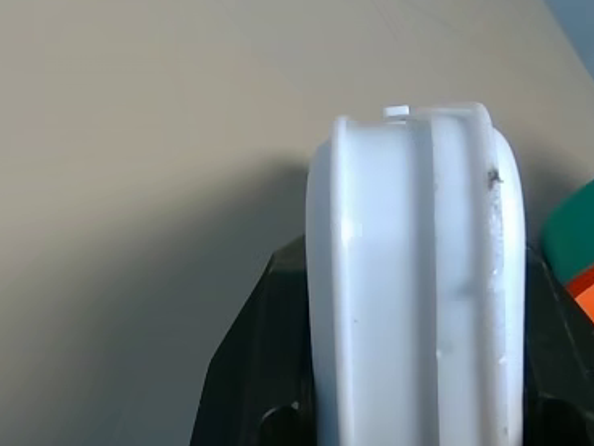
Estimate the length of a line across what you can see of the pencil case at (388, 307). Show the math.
Real size ≈ 2.8 cm
Opposite edges: (309, 307), (523, 307)
Size in pixels = 523 - 309 = 214 px
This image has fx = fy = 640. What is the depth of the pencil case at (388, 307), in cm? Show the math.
Distance = focal length × real size / size in pixels = 640 × 2.8 / 214 = 8.4 cm
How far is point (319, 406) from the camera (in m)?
0.085
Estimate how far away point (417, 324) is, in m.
0.083
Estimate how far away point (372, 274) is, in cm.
8.3
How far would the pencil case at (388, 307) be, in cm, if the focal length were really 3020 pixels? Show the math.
Distance = focal length × real size / size in pixels = 3020 × 2.8 / 214 = 39.5 cm
